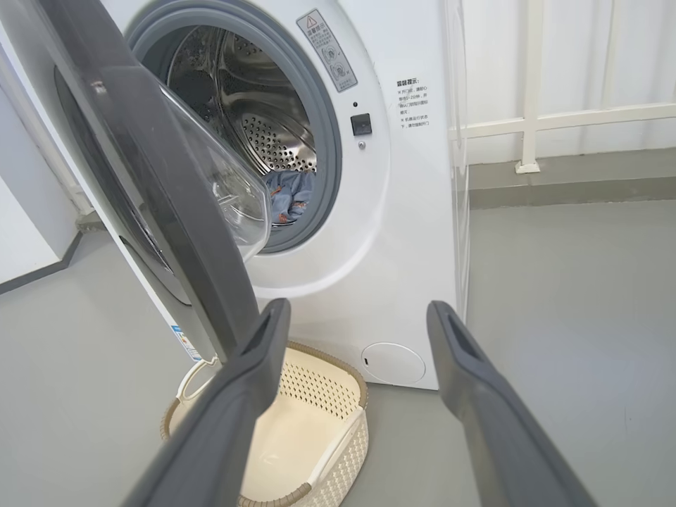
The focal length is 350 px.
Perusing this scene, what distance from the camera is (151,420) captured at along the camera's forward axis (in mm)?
679

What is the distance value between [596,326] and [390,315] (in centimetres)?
43.1

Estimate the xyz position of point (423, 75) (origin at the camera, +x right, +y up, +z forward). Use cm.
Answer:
(8.2, 17.0, 32.5)

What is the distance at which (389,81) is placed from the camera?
13.26 inches

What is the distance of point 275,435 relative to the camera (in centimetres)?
59.0

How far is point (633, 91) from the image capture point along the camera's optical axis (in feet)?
3.086

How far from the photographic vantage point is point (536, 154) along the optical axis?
1.173m

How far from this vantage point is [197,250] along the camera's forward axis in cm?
19.7

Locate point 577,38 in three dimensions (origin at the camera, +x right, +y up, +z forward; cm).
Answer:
(66.8, 60.2, 91.8)

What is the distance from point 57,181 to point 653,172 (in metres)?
2.296

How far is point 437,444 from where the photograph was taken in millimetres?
509

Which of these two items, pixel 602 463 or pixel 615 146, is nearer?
pixel 602 463

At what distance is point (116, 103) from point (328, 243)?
1.138ft

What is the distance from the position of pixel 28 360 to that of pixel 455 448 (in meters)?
1.151

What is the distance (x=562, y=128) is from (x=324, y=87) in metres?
1.072

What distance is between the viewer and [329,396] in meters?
0.561

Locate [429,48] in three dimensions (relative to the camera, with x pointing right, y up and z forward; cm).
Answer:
(8.4, 18.8, 31.1)

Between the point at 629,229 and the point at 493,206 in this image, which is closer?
the point at 629,229

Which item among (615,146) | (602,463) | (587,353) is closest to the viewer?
(602,463)

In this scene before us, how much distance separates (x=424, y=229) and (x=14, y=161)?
5.649 feet

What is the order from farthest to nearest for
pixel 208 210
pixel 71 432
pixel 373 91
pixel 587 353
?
pixel 71 432, pixel 587 353, pixel 373 91, pixel 208 210

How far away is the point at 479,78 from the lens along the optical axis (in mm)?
1037

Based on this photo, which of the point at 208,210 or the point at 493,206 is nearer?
the point at 208,210
